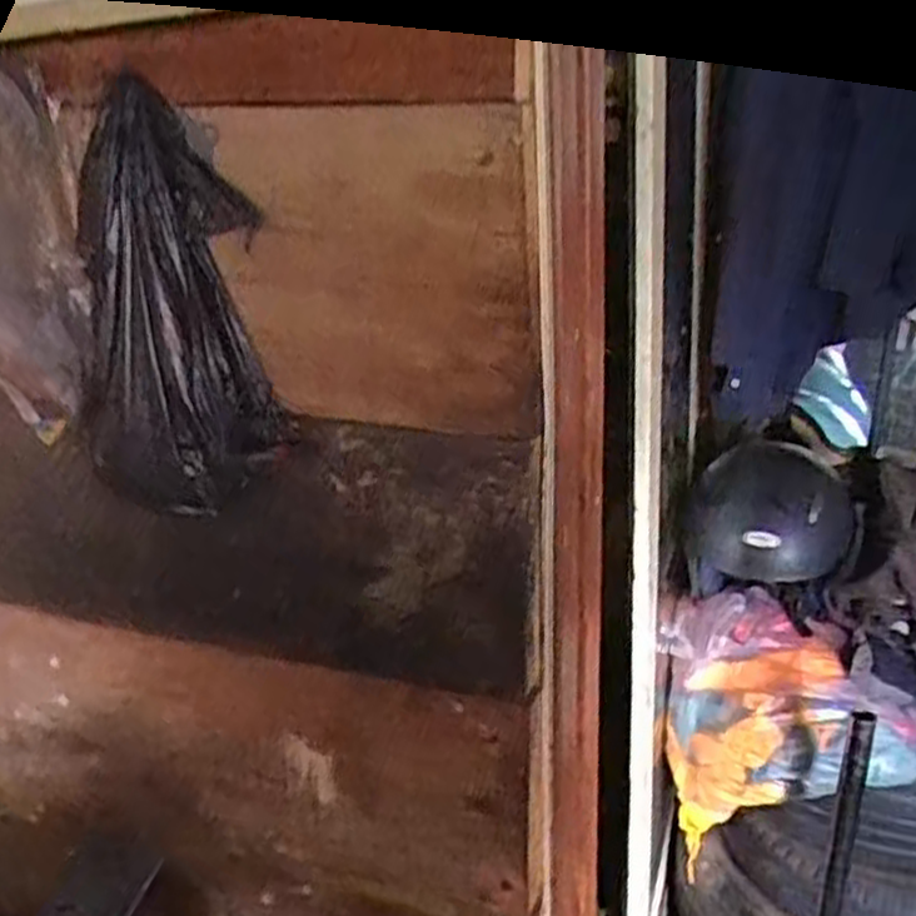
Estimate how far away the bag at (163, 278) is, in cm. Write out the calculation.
Edge pixels: (132, 71), (202, 516)
Physical size: about 28.0 cm
Apparent size = sqrt((202 - 132)^2 + (516 - 71)^2) = 450 px
Focal length: about 960 px
Depth = focal length * physical size / apparent size = 960 * 28.0 / 450 = 59.7 cm
